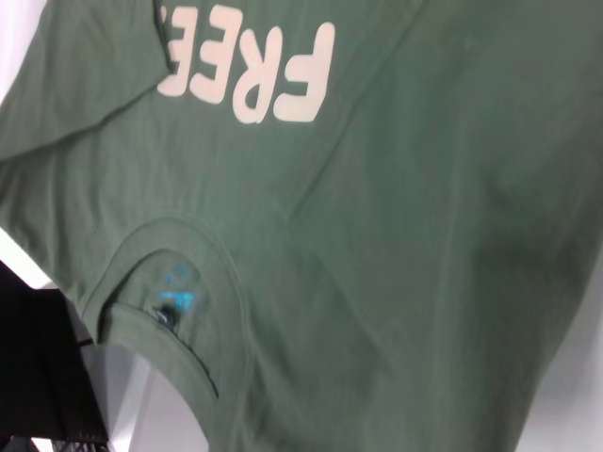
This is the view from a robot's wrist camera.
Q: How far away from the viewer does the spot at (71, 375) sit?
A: 78.1cm
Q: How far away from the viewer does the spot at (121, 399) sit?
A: 77.4cm
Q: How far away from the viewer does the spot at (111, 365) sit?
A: 79.2cm
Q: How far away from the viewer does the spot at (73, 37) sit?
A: 45.2cm
